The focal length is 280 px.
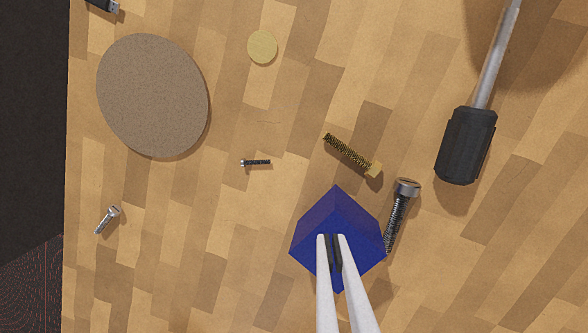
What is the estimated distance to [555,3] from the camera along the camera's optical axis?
0.171 m

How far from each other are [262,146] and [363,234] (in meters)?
0.103

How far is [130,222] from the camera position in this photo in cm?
27.3

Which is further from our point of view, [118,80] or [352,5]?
[118,80]

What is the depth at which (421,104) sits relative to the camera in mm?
200

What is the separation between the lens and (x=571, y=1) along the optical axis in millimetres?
170

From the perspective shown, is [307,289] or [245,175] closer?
[245,175]

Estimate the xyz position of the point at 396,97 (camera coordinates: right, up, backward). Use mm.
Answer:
(73, 49, -201)

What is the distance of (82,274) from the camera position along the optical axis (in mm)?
304

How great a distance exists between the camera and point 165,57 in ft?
0.704

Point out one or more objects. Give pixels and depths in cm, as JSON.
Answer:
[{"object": "block", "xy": [338, 220], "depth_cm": 18.5}, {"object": "bolt", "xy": [249, 162], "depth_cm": 22.8}, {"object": "coaster", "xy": [152, 95], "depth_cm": 22.5}, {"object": "coin", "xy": [262, 46], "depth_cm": 20.3}, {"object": "screwdriver", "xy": [474, 119], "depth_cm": 17.5}]

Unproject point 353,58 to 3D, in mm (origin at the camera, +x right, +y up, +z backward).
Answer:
(42, 76, -198)

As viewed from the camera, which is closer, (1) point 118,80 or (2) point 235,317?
(1) point 118,80

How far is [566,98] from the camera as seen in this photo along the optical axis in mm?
185

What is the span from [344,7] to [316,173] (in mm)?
120

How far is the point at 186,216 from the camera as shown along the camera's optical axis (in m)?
0.261

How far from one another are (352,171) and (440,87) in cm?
8.5

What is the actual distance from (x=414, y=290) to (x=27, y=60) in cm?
72.2
